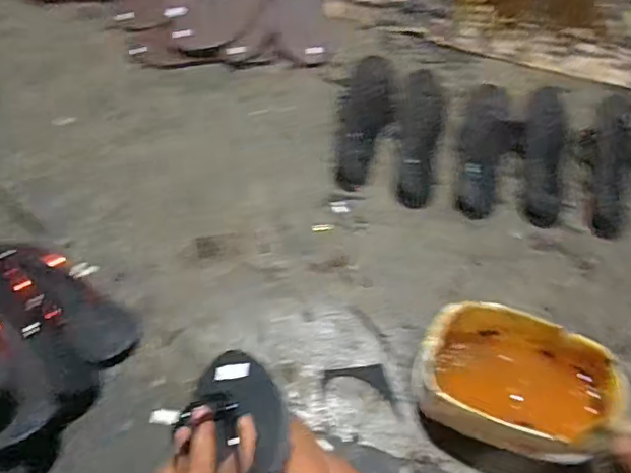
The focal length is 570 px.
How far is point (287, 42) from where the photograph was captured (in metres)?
0.93

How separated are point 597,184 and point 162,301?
0.61 meters

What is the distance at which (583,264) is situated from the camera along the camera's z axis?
0.74 metres

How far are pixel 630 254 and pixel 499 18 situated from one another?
0.47 metres

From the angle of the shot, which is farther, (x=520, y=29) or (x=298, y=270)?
(x=520, y=29)

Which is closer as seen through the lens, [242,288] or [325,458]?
[325,458]

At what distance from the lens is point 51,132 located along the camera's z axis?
86.1 centimetres

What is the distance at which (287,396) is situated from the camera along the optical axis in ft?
2.11

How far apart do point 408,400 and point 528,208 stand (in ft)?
1.08

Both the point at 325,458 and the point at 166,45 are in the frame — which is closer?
the point at 325,458

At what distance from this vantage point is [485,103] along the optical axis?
0.87 m

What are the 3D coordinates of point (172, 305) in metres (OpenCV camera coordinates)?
(-0.176, 0.084, 0.696)

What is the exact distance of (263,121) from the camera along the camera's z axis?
86.5 cm

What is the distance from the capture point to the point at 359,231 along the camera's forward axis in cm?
76.5

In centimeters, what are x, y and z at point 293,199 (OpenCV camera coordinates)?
(-3.1, -5.1, 78.6)

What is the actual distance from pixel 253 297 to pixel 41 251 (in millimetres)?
278

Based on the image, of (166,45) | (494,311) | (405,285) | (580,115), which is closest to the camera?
(494,311)

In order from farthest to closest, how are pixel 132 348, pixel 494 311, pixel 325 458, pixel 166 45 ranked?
pixel 166 45, pixel 132 348, pixel 494 311, pixel 325 458

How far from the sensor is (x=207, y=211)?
792 millimetres

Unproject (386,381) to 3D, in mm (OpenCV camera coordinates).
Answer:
(82, 166, 652)

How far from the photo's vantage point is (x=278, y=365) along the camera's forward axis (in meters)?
0.66

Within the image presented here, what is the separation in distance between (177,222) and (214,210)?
2.12 inches

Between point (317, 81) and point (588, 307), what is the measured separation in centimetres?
50.5
